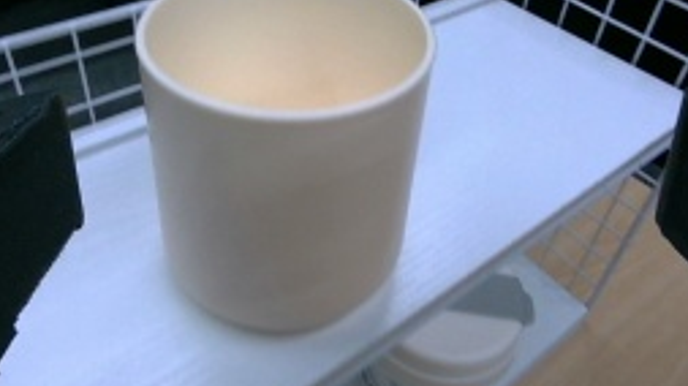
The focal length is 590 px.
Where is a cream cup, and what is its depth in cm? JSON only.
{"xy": [284, 134], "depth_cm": 13.4}
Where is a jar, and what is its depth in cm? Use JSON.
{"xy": [439, 368], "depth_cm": 26.5}
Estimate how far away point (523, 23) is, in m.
0.356
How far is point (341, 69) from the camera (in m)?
0.205
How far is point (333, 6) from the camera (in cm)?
19.5
